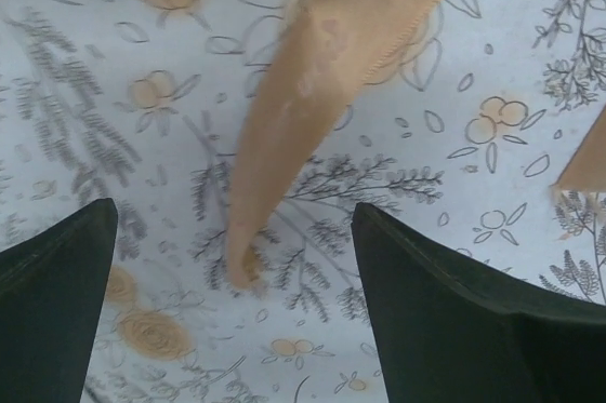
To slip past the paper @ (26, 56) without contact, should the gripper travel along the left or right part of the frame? right
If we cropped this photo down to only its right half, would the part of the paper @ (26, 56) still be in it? no
